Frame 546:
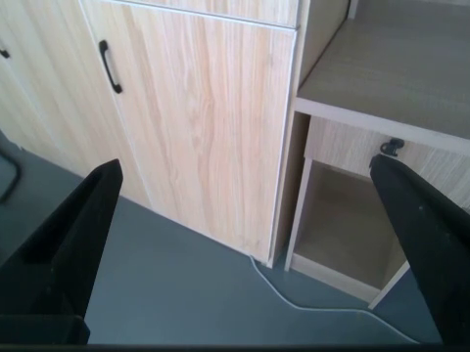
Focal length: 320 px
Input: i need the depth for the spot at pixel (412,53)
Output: about 637 mm
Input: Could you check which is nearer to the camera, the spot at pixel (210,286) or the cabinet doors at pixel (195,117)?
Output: the cabinet doors at pixel (195,117)
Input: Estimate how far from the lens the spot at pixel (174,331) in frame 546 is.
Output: about 952 mm
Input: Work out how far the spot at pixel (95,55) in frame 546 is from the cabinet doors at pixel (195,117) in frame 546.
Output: about 264 mm
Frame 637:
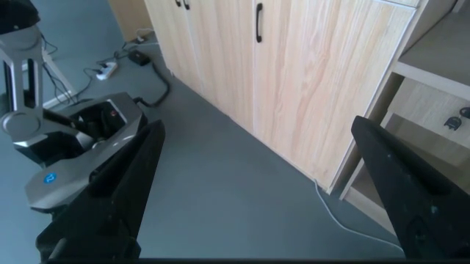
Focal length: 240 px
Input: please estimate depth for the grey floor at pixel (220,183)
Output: about 1136 mm
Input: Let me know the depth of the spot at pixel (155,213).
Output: about 1071 mm
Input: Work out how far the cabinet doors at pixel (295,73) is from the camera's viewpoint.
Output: about 797 mm
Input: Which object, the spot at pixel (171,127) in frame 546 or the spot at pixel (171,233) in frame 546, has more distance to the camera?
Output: the spot at pixel (171,233) in frame 546
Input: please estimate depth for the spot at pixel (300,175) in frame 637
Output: about 1137 mm
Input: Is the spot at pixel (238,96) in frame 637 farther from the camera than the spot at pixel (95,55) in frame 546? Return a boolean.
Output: true
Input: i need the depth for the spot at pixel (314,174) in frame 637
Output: about 1042 mm
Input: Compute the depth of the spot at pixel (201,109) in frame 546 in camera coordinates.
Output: about 676 mm
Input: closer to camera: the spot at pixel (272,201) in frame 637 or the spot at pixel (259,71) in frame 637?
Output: the spot at pixel (259,71) in frame 637
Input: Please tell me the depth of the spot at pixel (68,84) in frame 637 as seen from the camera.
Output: about 1438 mm
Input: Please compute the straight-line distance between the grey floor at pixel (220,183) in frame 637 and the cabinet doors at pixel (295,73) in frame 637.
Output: about 607 mm
